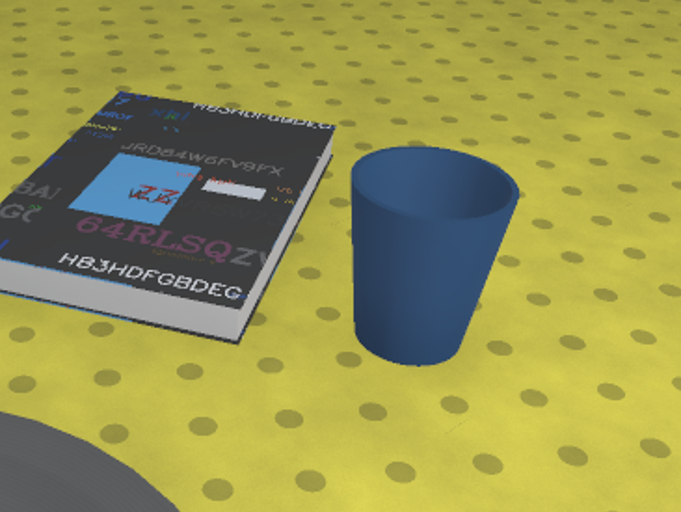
[request] The book at column 155, row 216 vs the cup at column 421, row 256: is the first one nearer the camera? Return JSON.
[reply] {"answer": false}
[request] What is the depth separation between pixel column 2, row 458 and pixel column 631, row 332, the farther of the two? Report lengths in centimeters. Return JSON.
[reply] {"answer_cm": 14.5}
[request] If you stretched a string from the cup at column 421, row 256 straight to the book at column 155, row 216, how long would it be? Report lengths in centimeters. Return JSON.
[reply] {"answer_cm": 15.7}
[request] Depth estimate for pixel column 417, row 298, please. Report lengths in centimeters. Return JSON.
[reply] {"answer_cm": 42.3}
[request] What's the distance to pixel column 278, row 185 from the camera position? Report lengths in centimeters. Return JSON.
[reply] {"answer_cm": 54.1}
[request] what is distance of pixel column 8, row 142 to the camera
Report lengths in centimeters. Return JSON.
[reply] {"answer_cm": 60.1}
[request] Pixel column 45, row 203 is how far from the camera? Report lengths in centimeters. Return JSON.
[reply] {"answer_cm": 49.8}
[request] Estimate the camera's range to pixel column 198, row 431. Report lengths in centimeters. Return JSON.
[reply] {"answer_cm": 39.4}
